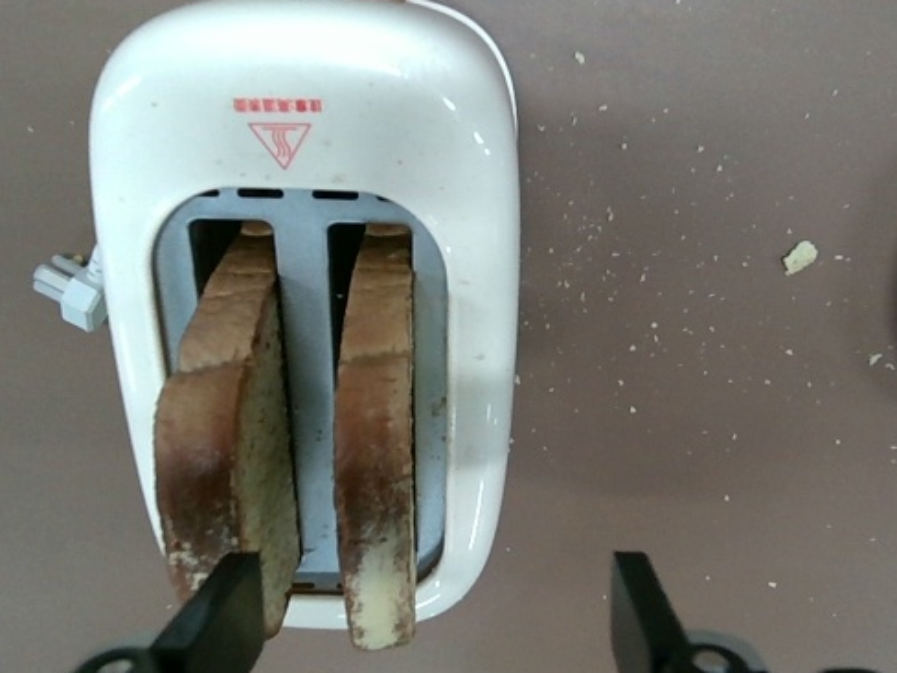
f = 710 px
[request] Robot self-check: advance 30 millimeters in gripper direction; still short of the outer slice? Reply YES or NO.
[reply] NO
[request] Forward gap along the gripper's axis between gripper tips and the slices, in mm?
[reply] 9 millimeters
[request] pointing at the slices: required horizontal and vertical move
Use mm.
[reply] 15 millimeters to the left and 37 millimeters up
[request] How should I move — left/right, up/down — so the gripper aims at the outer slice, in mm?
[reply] 51 millimeters to the left and 32 millimeters up
